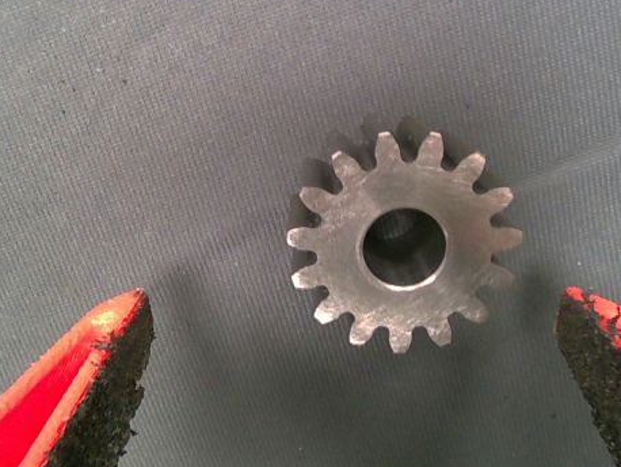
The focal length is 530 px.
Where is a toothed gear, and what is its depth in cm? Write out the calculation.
Pixel: (397, 183)
Opposite edges: (288, 242), (519, 242)
Span in the image = 519 - 288 = 231 px
Real span ≈ 4.5 cm
Distance from the camera = focal length × real span / span in the image = 530 × 4.5 / 231 = 10.3 cm
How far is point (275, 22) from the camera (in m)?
0.108
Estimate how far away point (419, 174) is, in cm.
9.8
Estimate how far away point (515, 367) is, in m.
0.126
